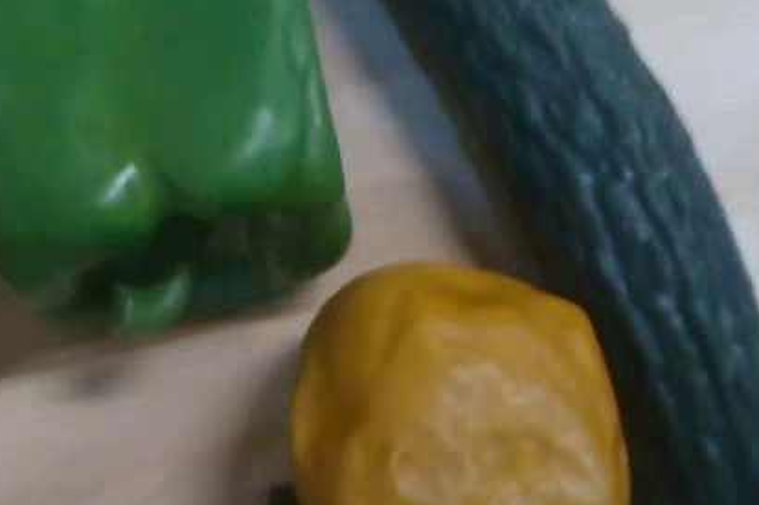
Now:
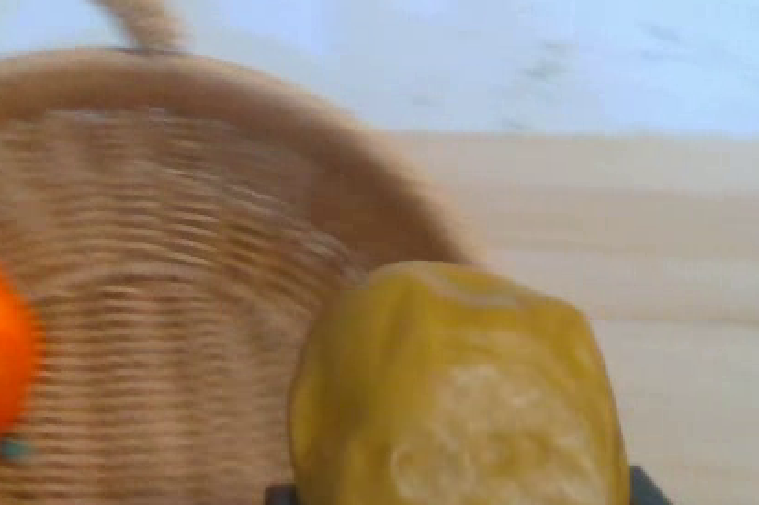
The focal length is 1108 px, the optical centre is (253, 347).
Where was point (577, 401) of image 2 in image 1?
moved
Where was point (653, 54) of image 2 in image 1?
out of view
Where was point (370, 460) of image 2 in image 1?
moved
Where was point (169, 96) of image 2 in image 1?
out of view
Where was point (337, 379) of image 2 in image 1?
moved
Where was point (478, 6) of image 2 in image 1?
out of view
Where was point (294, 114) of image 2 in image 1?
out of view
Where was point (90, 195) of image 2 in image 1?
out of view
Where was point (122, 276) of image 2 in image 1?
out of view
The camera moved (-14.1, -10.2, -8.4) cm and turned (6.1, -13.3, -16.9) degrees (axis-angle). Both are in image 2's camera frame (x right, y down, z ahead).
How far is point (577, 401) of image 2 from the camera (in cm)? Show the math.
Match in image 1: it moved, so can't triangulate
Depth by eye: about 16.1 cm
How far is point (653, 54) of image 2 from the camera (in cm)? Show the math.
Match in image 1: out of view, so can't triangulate
Depth by eye: about 40.1 cm
